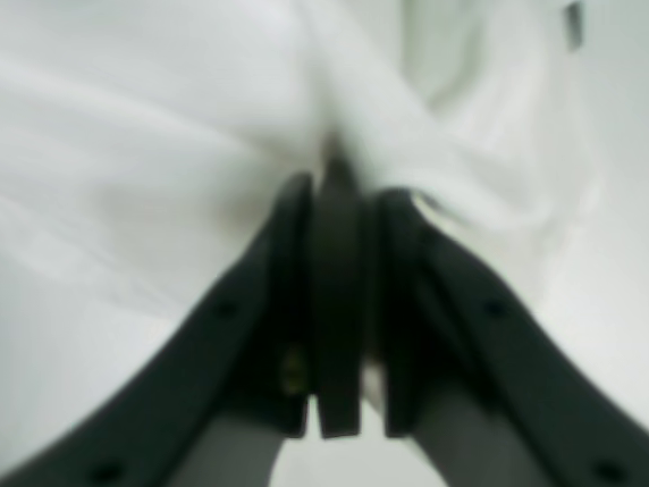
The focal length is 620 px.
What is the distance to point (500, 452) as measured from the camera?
6.8cm

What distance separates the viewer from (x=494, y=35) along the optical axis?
0.700 ft

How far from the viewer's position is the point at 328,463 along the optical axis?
0.790ft

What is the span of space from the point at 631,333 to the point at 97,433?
206mm

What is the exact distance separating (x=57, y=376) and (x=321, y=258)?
19.8 cm

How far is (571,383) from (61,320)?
225mm

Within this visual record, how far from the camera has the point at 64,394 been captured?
0.253 metres

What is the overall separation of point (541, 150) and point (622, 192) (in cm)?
3.3

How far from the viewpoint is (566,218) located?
0.717 feet

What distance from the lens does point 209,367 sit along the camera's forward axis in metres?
0.075

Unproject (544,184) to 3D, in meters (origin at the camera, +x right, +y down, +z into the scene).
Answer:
(0.078, -0.021, 0.216)

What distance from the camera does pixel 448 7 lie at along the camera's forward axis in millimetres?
214

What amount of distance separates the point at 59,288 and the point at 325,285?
18.9 cm

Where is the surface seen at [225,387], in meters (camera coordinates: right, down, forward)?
(-0.011, 0.017, 0.072)

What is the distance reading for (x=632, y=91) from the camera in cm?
21.4

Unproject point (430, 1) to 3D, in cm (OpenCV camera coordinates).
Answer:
(3.7, -8.4, 21.5)

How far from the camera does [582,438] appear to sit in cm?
6.0
